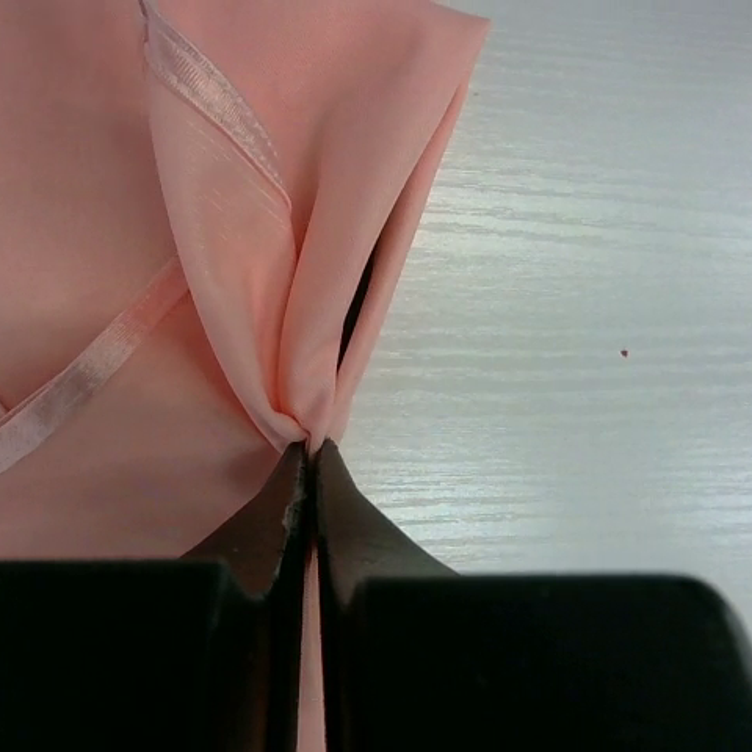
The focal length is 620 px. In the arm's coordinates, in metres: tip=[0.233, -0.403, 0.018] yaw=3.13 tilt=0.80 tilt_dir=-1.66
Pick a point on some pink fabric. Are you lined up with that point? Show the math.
Pink fabric: pixel (94, 220)
Going straight down, the gripper lands at: (304, 448)
Offset right in the image ≈ -0.050 m
Offset up in the image ≈ 0.057 m
Image right, in the arm's axes = (cos(yaw), sin(yaw)) = (cos(3.13), sin(3.13)) = (-1.000, 0.012)
Image up, in the arm's axes = (-sin(yaw), cos(yaw)) = (-0.012, -1.000)
Move = offset right · image right + offset up · image up = -0.050 · (-1.000, 0.012) + 0.057 · (-0.012, -1.000) = (0.049, -0.058) m
Goal = tip + move = (0.233, -0.403) + (0.049, -0.058) = (0.282, -0.461) m
Distance to move = √(0.049² + (-0.058)²) = 0.076 m
Lined up (within 0.02 m)? 0.076 ≥ 0.02, so no
